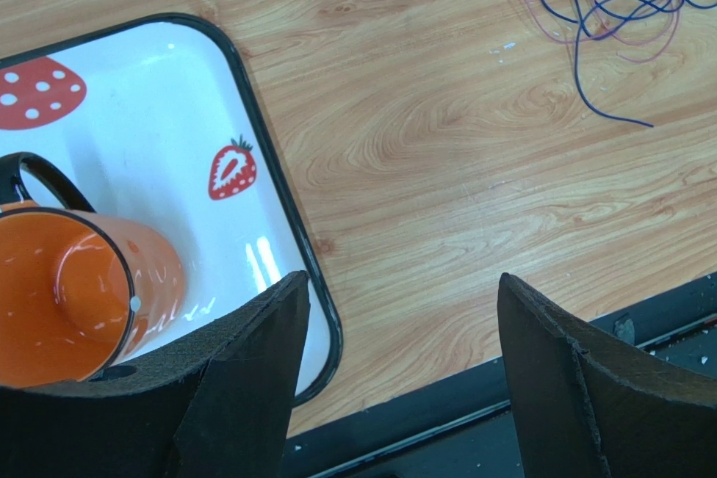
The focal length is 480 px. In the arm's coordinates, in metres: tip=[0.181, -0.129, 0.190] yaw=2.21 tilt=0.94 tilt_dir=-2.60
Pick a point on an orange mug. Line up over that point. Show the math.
Orange mug: pixel (61, 282)
Going straight down, the gripper lands at: (371, 267)
Gap right in the image ≈ -0.193 m
Gap up in the image ≈ -0.010 m
Image right, in the arm's axes = (cos(yaw), sin(yaw)) = (cos(2.21), sin(2.21)) = (-0.597, 0.803)
Image up, in the arm's axes = (-sin(yaw), cos(yaw)) = (-0.803, -0.597)
Move = gap right * image right + gap up * image up = -0.193 * (-0.597, 0.803) + (-0.010) * (-0.803, -0.597) = (0.123, -0.149) m
New position = tip + move = (0.181, -0.129) + (0.123, -0.149) = (0.304, -0.278) m
Distance to move = sqrt(0.123^2 + (-0.149)^2) = 0.193 m
Lined up to begin with (within 0.02 m)? 0.193 >= 0.02, so no
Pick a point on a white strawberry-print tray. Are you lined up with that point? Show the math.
White strawberry-print tray: pixel (123, 102)
Going straight down, the gripper lands at: (371, 267)
Gap right in the image ≈ -0.164 m
Gap up in the image ≈ 0.107 m
Image right, in the arm's axes = (cos(yaw), sin(yaw)) = (cos(2.21), sin(2.21)) = (-0.597, 0.803)
Image up, in the arm's axes = (-sin(yaw), cos(yaw)) = (-0.803, -0.597)
Move = gap right * image right + gap up * image up = -0.164 * (-0.597, 0.803) + 0.107 * (-0.803, -0.597) = (0.012, -0.196) m
New position = tip + move = (0.181, -0.129) + (0.012, -0.196) = (0.193, -0.325) m
Distance to move = sqrt(0.012^2 + (-0.196)^2) = 0.196 m
Lined up (within 0.02 m)? 0.196 >= 0.02, so no
